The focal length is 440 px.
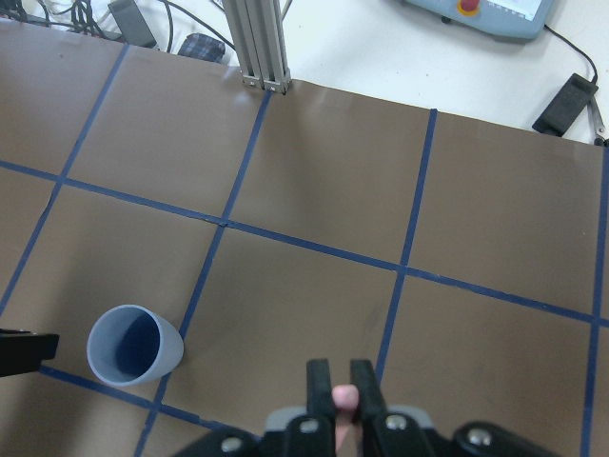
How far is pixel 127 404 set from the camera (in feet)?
1.720

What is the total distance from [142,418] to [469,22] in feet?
2.463

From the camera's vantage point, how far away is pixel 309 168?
0.610 meters

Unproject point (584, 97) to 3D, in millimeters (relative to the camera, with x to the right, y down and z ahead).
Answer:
(410, -191, 653)

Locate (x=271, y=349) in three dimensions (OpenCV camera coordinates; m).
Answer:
(-0.047, 0.151, 0.535)

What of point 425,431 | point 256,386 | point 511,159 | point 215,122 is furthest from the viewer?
point 215,122

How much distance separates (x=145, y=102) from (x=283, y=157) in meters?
0.231

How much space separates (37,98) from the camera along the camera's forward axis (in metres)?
0.671

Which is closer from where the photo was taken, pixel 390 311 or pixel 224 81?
pixel 390 311

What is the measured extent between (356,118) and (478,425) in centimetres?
56.2

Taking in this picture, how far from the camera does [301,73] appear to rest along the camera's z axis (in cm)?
73.5

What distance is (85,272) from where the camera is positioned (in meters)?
0.579

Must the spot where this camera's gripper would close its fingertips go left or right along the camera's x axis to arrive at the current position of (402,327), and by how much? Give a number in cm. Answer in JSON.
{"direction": "right", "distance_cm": 10.2}

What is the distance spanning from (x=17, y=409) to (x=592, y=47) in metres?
0.969

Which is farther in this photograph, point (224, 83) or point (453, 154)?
point (224, 83)

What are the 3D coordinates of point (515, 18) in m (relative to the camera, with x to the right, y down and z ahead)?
(0.330, -0.333, 0.705)

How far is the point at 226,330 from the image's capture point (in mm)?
545

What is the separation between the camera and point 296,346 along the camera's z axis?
53.5cm

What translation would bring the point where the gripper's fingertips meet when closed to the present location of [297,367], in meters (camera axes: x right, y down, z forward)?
(-0.026, 0.109, 0.367)

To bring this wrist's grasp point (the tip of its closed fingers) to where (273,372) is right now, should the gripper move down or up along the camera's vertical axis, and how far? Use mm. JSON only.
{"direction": "down", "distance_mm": 116}

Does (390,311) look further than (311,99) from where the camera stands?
No

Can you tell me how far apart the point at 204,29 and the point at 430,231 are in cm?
53.5

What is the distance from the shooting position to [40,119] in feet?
2.160

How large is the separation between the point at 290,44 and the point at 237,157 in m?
0.262

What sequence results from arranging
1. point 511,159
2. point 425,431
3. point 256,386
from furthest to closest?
1. point 511,159
2. point 256,386
3. point 425,431

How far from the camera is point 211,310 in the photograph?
0.554m

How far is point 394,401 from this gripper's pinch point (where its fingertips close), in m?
0.389
